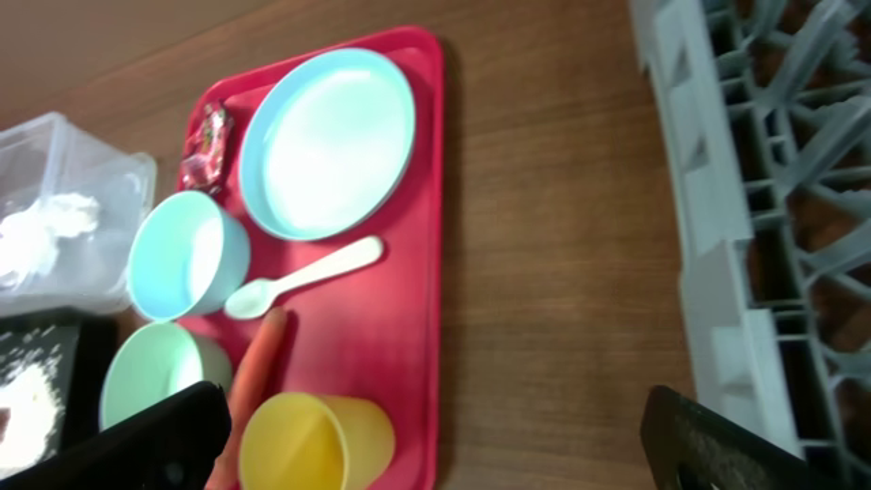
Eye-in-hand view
Operator: Moving sideways, through which edge could the candy wrapper leave the frame after the shorter trip: left or right? Return JSON.
Robot: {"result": "left"}
Operator: If a marble started at the candy wrapper and rolled straight toward the right edge of the photo, would it cross the photo's centre line? Return JSON.
Robot: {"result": "yes"}
